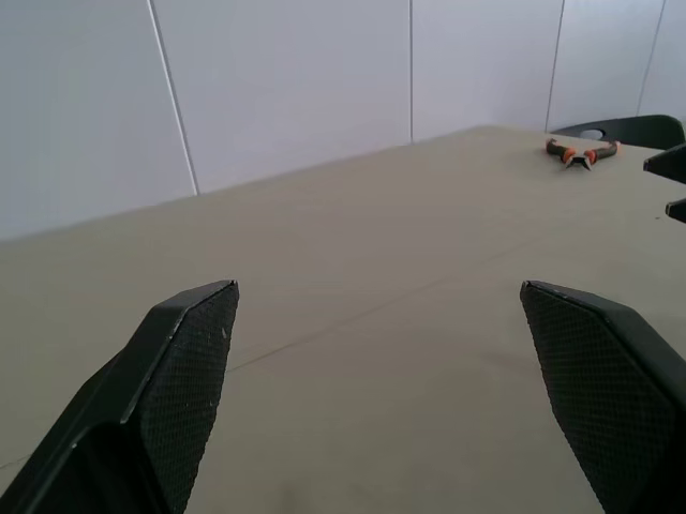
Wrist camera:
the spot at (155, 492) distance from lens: 0.061 meters
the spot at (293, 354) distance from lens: 0.258 meters
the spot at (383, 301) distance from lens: 0.300 meters
